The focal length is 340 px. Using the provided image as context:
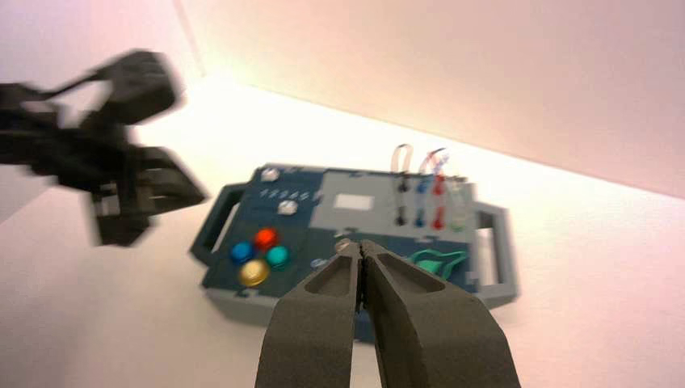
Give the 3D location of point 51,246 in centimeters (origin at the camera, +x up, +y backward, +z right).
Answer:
(-8.7, -54.8, -46.7)

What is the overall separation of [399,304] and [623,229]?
1.826 ft

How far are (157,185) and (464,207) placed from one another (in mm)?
354

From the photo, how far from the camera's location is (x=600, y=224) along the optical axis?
492 mm

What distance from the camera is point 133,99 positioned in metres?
0.25

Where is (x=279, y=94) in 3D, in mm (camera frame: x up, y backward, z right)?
(226, -800, -142)

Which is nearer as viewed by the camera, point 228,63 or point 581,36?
point 581,36

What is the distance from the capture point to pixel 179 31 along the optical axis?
2.641 feet

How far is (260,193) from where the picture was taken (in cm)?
49.3

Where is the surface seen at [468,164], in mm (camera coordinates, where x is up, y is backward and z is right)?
(48, -596, 220)

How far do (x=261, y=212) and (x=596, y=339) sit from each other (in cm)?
43.3

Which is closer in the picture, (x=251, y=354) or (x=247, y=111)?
(x=251, y=354)

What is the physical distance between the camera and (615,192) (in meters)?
0.53

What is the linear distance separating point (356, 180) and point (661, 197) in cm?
46.2

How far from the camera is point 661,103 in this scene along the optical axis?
1.453ft

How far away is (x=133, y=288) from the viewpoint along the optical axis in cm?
48.3

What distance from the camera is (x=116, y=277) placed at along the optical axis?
0.50 meters

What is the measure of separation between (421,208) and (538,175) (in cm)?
25.4

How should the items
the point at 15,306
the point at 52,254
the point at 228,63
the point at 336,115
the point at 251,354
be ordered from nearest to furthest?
the point at 251,354 < the point at 15,306 < the point at 52,254 < the point at 336,115 < the point at 228,63

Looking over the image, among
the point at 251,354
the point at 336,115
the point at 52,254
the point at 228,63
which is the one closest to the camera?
the point at 251,354

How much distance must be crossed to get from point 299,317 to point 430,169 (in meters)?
0.54

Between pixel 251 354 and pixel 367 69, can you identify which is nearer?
pixel 251 354

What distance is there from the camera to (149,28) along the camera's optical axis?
0.74m
